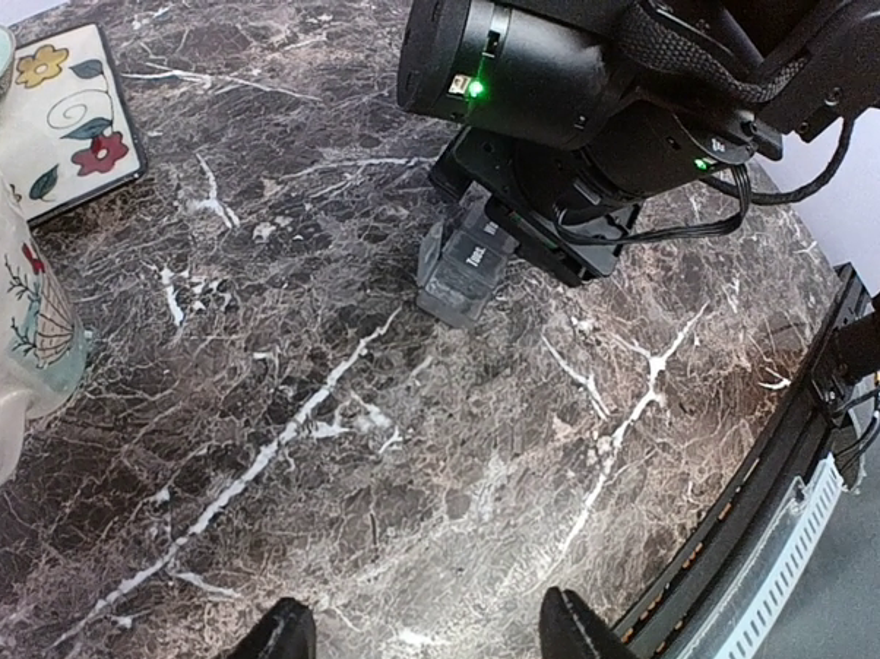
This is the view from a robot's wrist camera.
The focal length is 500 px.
Right or left: which way to slide the gripper toward the square flowered plate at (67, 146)? left
Describe the move, relative to the hand, that would put the fingertips at the white mug at (22, 329). Measure in centimetres. Use signs: + is right and up and forward. [-16.3, 3.0, 8.7]
How far must I push the gripper forward so the fingertips line up with the square flowered plate? Measure in centimetres. 24.1
Tell me whether the square flowered plate is above or below the gripper axis in the wrist view, and how far. Measure in centimetres. Use signs: + is up. 10.8
